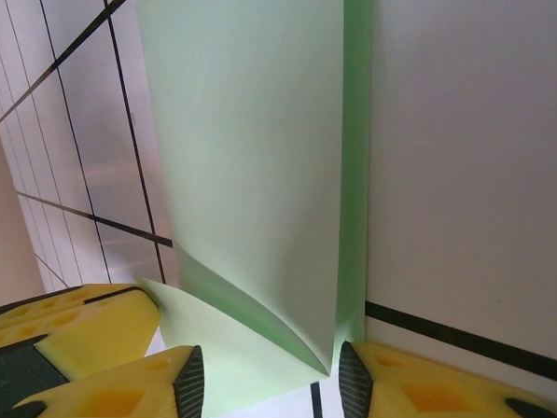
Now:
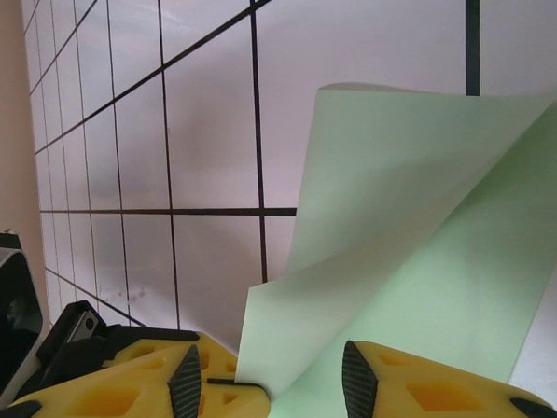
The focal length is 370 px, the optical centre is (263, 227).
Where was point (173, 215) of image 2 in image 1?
[158, 244]
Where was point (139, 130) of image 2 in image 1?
[94, 111]
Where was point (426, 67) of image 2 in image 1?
out of view
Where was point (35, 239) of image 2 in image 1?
[19, 222]
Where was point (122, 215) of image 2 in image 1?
[96, 223]
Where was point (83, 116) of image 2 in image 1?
[29, 83]
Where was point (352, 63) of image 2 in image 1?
out of view
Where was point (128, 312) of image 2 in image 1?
hidden
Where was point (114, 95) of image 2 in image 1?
[55, 56]
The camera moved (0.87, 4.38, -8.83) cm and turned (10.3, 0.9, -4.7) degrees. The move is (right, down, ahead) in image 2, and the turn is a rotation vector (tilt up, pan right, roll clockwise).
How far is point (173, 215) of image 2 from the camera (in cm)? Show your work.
Same point in image 1: (158, 244)
Lens distortion: small
Without the rotation = (158, 244) rotated by (-10.3, -0.9, 4.7) degrees = (145, 303)
Disparity in y = 303 - 215 = 88 px
Pixels from centre = 303 - 227 = 76 px
Depth = (focal length · move down - pixels from centre · move ahead) / disparity = (370 · 4.38 - 76 · (-8.83)) / 88 = (1620.6 - (-671.08)) / 88 = 2291.68 / 88 = 26.0 cm
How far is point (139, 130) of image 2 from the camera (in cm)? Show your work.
Same point in image 1: (94, 111)
Lens distortion: small
Without the rotation = (94, 111) rotated by (-10.3, -0.9, 4.7) degrees = (101, 167)
Disparity in x = 101 - 139 = -38 px
Pixels from centre = 101 - 263 = -162 px
Depth = (focal length · move right - pixels from centre · move ahead) / disparity = (370 · 0.87 - (-162) · (-8.83)) / (-38) = (321.9 - 1430.46) / (-38) = -1108.56 / (-38) = 29.2 cm
